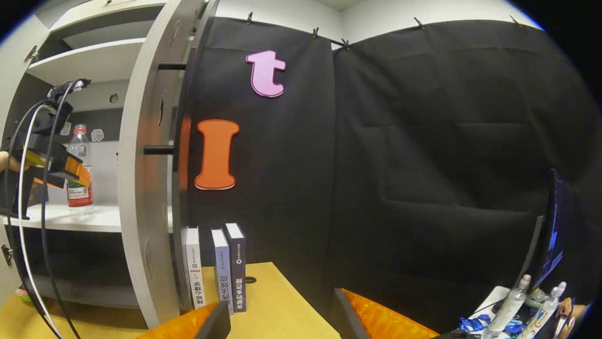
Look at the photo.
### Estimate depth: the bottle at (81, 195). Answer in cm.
26.9

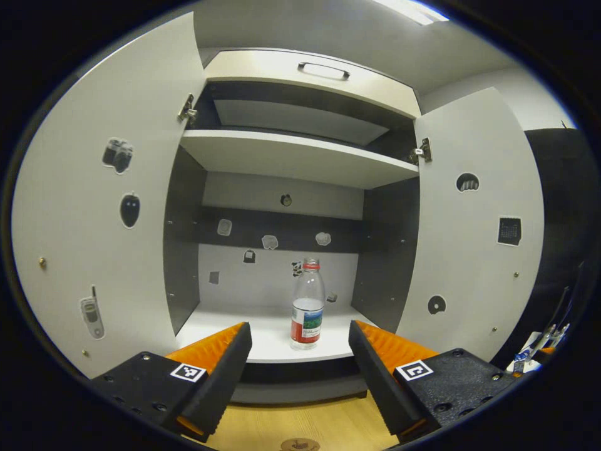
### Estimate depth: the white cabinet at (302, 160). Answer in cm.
39.8

